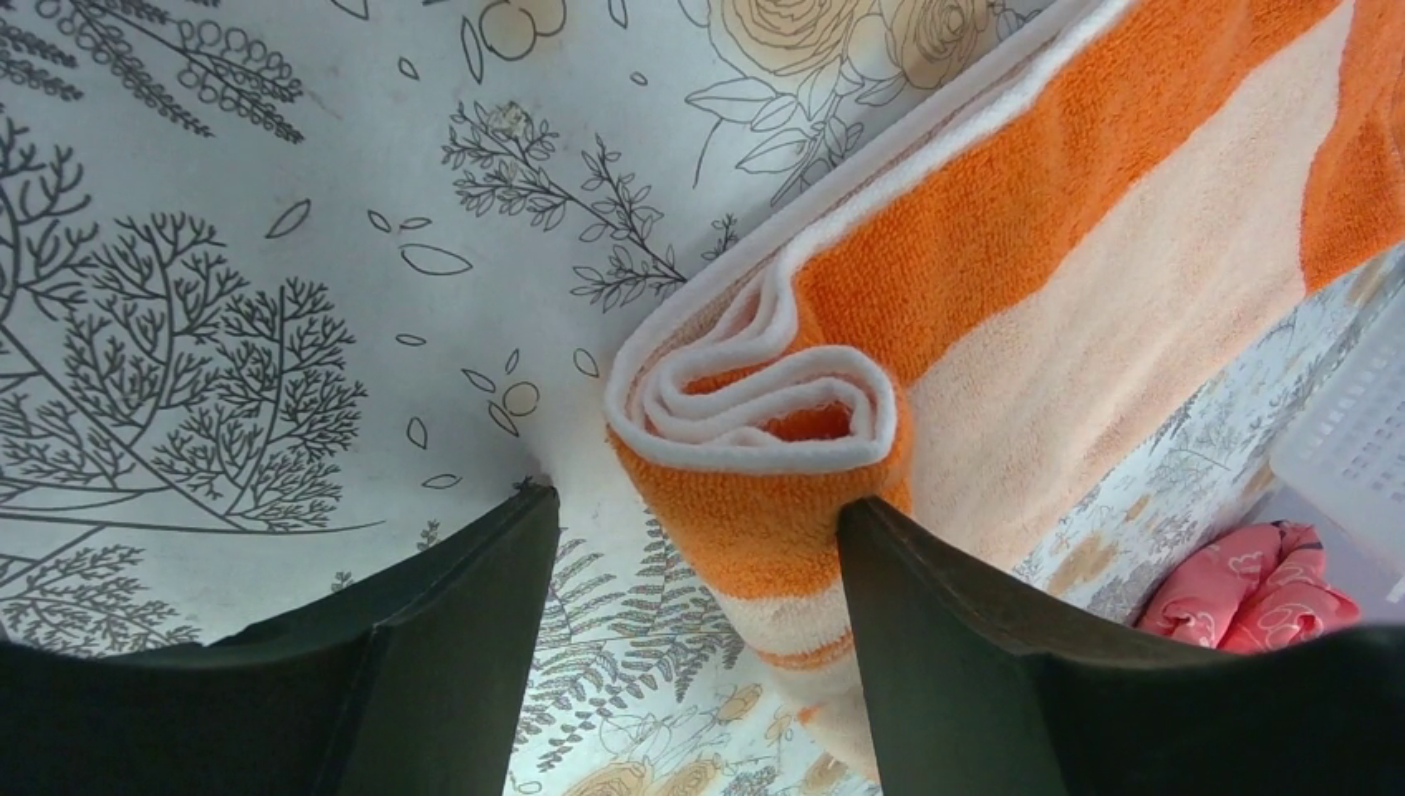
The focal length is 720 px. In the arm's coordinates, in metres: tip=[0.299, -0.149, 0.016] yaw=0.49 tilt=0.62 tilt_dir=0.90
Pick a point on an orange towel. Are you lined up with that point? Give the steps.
Orange towel: at (938, 344)
Going straight down, the gripper lands at: (693, 498)
Offset right in the image: about 0.068 m
Offset up in the image: about 0.016 m
Image right, in the arm's axes = (cos(yaw), sin(yaw)) = (cos(0.49), sin(0.49)) = (0.882, 0.471)
Image up, in the arm's axes = (-sin(yaw), cos(yaw)) = (-0.471, 0.882)
Move = offset right * image right + offset up * image up = 0.068 * (0.882, 0.471) + 0.016 * (-0.471, 0.882) = (0.052, 0.046) m
New position = tip + move = (0.299, -0.149) + (0.052, 0.046) = (0.351, -0.103) m
Distance to move = sqrt(0.052^2 + 0.046^2) = 0.069 m
Lined up (within 0.02 m)? 0.069 >= 0.02, so no
